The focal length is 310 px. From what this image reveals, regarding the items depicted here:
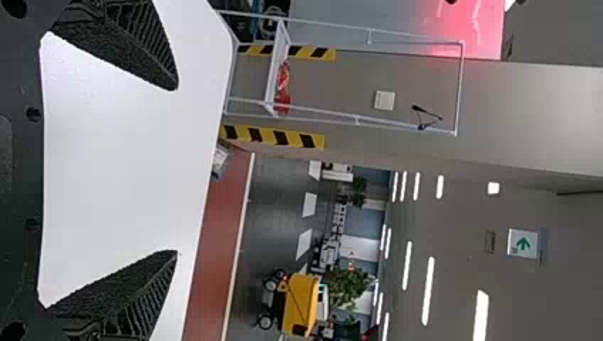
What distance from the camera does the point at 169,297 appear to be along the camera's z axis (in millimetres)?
462

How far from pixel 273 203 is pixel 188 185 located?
385.3 cm

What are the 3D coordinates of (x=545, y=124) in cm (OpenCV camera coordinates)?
(147.6, -27.2, 184.6)

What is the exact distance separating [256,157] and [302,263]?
15.847ft

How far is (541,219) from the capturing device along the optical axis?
268.2 cm

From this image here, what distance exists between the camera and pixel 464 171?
2.218m

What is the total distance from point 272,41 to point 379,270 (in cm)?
1276.6

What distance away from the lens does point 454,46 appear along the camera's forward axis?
2.023 m

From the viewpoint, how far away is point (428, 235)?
21.235 ft

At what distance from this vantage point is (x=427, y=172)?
8.426 ft

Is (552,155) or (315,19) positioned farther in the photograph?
(315,19)

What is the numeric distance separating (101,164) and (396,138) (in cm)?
188.2

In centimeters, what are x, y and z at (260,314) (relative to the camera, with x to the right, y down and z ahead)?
(-57.9, 207.8, 437.4)

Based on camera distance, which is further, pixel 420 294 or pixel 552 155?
pixel 420 294

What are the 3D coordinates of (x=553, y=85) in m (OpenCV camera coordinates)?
(1.545, -0.511, 1.866)

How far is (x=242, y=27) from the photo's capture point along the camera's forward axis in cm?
231.8

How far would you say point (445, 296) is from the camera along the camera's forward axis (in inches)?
192.74

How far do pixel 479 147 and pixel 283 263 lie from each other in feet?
13.851

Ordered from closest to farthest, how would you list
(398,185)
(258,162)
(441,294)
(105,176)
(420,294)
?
(105,176), (258,162), (441,294), (420,294), (398,185)

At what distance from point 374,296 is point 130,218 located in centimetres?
1346.5

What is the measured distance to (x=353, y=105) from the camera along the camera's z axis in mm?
2074

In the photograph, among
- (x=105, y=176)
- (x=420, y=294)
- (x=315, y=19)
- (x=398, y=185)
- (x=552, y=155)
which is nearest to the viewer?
(x=105, y=176)

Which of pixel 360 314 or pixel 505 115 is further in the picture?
pixel 360 314
